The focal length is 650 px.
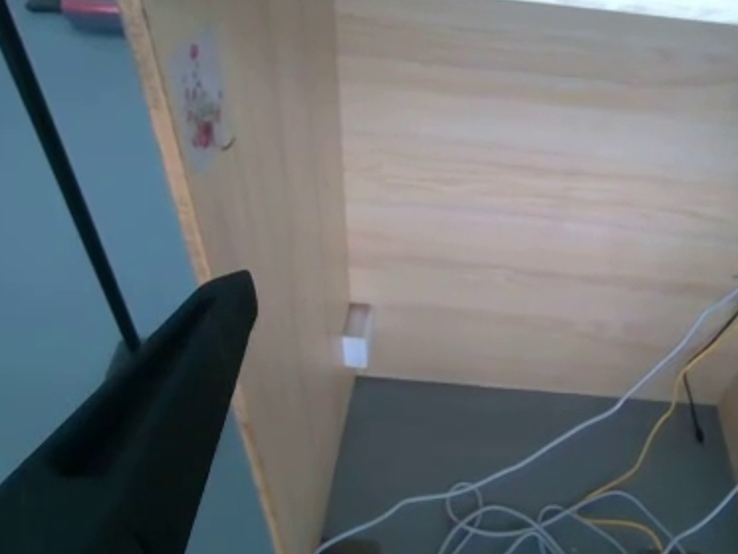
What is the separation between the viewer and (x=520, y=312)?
110.2 cm

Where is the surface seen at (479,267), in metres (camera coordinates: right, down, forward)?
(0.179, -0.016, 1.049)

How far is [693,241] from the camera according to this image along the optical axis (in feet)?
3.13

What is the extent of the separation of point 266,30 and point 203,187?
18.3 centimetres

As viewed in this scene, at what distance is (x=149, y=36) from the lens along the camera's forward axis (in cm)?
37.6

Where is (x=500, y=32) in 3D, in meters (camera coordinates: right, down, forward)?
(0.161, -0.294, 0.799)

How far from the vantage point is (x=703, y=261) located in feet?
3.19

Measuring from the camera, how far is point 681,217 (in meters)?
0.93

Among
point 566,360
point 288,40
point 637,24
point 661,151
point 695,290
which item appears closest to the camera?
point 288,40

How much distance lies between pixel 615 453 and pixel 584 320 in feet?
0.83

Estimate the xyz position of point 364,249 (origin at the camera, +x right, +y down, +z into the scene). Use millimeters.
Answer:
(-4, -43, 1057)

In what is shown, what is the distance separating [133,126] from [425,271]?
0.99 metres

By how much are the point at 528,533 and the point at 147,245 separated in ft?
3.17

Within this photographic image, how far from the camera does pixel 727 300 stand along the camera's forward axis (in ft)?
3.33

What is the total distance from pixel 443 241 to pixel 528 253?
135mm

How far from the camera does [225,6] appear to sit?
0.48m

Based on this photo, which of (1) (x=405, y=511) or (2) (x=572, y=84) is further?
(1) (x=405, y=511)

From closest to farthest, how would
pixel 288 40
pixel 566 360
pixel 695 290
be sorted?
pixel 288 40, pixel 695 290, pixel 566 360

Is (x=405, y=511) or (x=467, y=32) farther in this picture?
(x=405, y=511)

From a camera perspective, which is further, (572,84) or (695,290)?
(695,290)

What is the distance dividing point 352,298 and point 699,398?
2.243 feet

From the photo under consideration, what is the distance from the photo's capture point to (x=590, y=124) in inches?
33.68

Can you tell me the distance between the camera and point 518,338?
1145mm
